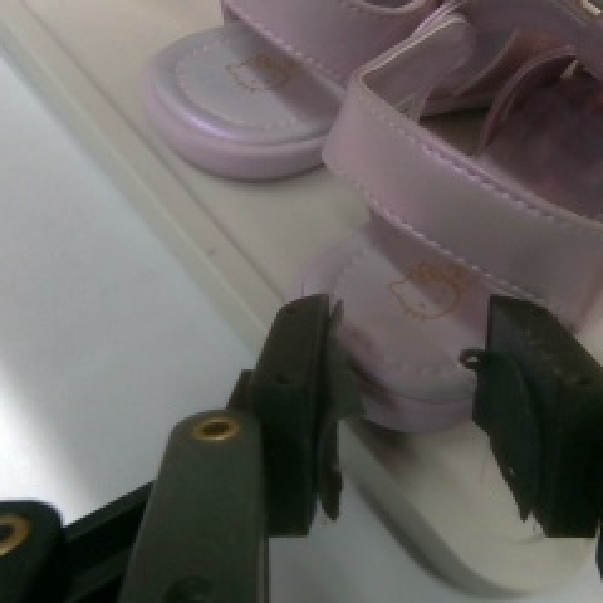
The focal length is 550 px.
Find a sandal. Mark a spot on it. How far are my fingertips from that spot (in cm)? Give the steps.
Where the fingertips would meet: pixel (401, 333), depth ≈ 11.2 cm
Sandal: pixel (538, 209), depth ≈ 8.3 cm
Forward = object depth - fingertip depth = 8.3 - 11.2 = -2.9 cm
Right of the fingertips ≈ 1.9 cm
Down from the fingertips ≈ -2.0 cm
Distance = √(forward² + right² + down²) = √((-2.9)² + 1.9² + (-2.0)²) = 4.0 cm
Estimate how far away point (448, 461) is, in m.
0.126
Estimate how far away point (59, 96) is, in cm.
15.8
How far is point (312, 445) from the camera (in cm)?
7.2
